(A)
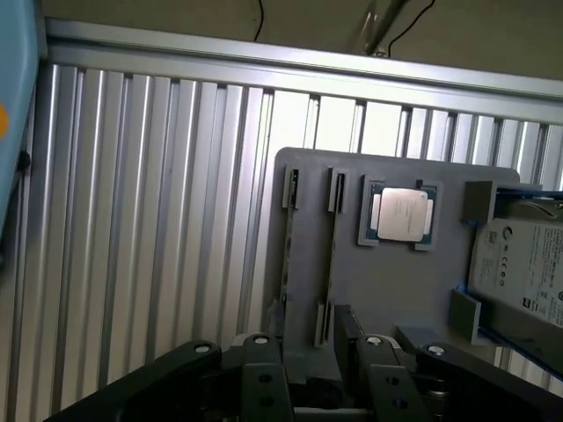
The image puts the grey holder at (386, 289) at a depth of 0.296 m.
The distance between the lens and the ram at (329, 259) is 0.294 m.
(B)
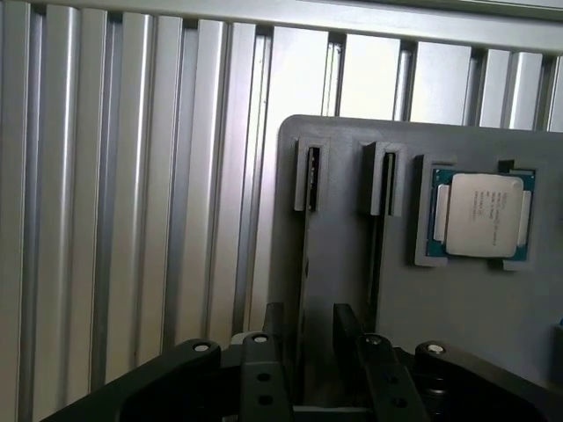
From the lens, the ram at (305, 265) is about 0.181 m away.
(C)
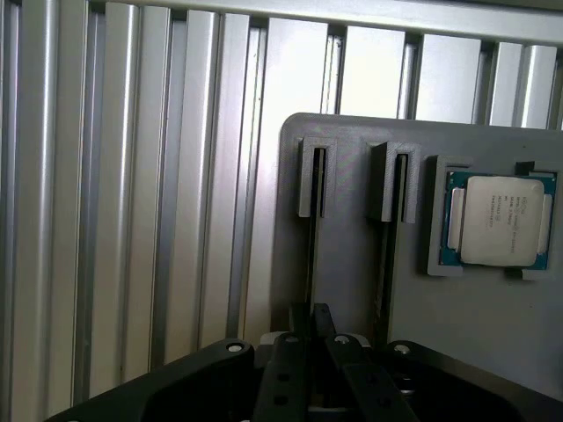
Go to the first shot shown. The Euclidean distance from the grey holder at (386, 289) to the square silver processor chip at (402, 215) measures 0.066 m.
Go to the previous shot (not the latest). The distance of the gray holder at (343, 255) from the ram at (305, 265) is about 0.022 m.
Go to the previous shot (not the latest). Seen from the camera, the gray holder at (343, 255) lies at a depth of 0.188 m.
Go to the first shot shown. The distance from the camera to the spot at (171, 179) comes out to 0.300 m.
